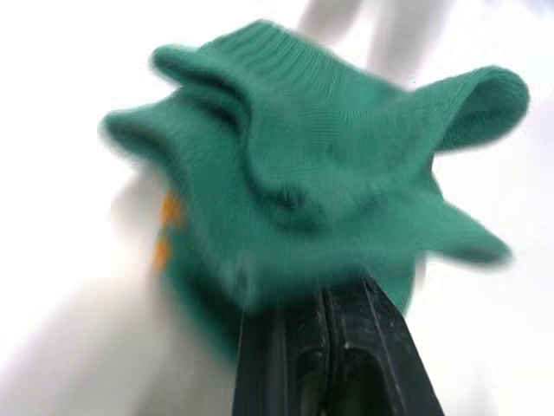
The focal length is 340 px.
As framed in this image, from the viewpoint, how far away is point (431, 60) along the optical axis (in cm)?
18.8

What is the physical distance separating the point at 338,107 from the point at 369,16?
0.13m

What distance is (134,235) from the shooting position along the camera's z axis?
0.11 m

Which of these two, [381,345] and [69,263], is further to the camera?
[69,263]

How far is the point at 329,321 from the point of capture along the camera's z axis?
6.2 cm

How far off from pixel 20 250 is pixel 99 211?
2.4 centimetres

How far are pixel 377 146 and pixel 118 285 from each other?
0.272 ft

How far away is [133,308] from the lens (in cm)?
9.6

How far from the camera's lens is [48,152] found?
117 mm

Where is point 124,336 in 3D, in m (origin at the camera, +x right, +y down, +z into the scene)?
(-0.042, 0.036, 0.094)

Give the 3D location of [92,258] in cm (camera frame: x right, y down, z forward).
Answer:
(-5.6, 1.5, 10.2)

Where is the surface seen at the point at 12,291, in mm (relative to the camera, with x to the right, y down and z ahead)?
(-74, 24, 94)

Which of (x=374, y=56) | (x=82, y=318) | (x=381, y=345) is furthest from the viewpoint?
(x=374, y=56)

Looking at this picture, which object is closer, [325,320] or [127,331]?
[325,320]

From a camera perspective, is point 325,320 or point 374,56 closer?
point 325,320

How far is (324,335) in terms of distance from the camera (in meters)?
0.06

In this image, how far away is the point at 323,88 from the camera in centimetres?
10.5

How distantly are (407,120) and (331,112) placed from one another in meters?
0.02

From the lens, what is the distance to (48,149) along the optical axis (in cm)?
11.8

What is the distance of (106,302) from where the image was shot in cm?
9.6

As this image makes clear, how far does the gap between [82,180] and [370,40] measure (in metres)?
0.16

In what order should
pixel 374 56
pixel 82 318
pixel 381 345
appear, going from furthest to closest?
pixel 374 56 > pixel 82 318 > pixel 381 345
